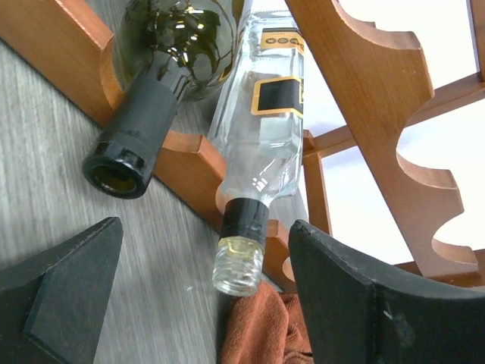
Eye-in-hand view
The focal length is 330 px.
Drag the wine rack near (369, 58) horizontally toward the nearest side edge of the frame. Which of its sides is at the back, right or left? Left.
Suppose the wine bottle near (255, 136) gets towed away from the dark bottle near (177, 38). Which side of the wine bottle near (255, 136) is at the back, left or right? Left.
